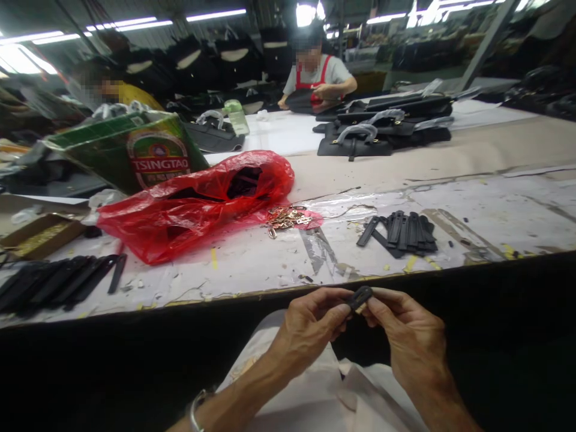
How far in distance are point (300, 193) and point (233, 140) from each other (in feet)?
2.352

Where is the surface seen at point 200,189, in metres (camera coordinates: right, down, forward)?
(-0.214, -0.085, 0.463)

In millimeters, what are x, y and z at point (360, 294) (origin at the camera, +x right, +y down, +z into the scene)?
(96, 140, 253)

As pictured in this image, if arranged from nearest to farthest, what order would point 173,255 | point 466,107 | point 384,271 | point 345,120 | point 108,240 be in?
1. point 384,271
2. point 173,255
3. point 108,240
4. point 345,120
5. point 466,107

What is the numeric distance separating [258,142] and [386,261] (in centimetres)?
93.5

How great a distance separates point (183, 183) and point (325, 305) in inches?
18.04

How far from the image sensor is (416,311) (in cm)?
22.6

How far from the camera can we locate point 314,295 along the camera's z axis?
0.823 ft

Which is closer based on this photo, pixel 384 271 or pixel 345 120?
pixel 384 271

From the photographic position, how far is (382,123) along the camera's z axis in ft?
2.461

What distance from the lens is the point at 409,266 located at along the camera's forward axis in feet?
1.207

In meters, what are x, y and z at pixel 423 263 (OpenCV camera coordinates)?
(0.265, 0.124, 0.371)

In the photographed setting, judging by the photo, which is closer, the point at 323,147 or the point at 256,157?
the point at 256,157

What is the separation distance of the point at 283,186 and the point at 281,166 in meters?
0.073

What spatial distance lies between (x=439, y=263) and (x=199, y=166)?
2.524 feet

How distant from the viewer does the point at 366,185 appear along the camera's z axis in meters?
0.587

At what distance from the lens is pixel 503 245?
0.383 m

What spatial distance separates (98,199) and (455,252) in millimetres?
1016

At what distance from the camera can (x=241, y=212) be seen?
1.655ft

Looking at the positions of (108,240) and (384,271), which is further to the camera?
(108,240)

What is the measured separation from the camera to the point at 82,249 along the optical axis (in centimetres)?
48.5

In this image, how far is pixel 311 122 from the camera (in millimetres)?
1142

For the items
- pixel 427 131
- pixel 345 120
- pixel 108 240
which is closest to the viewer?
pixel 108 240
